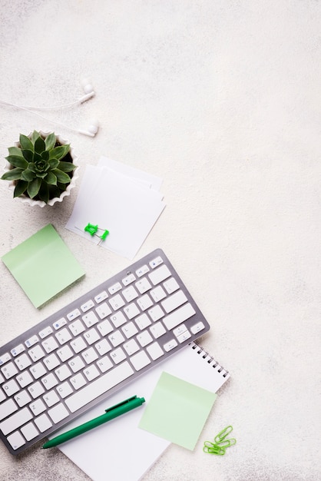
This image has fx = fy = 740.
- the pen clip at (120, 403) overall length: 4.3cm.
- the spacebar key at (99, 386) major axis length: 9.2cm.
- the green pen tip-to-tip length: 14.0cm.
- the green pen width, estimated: 1.1cm.
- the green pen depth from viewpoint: 92.4cm.
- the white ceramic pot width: 8.7cm.
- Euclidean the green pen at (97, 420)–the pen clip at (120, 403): 3.6cm.
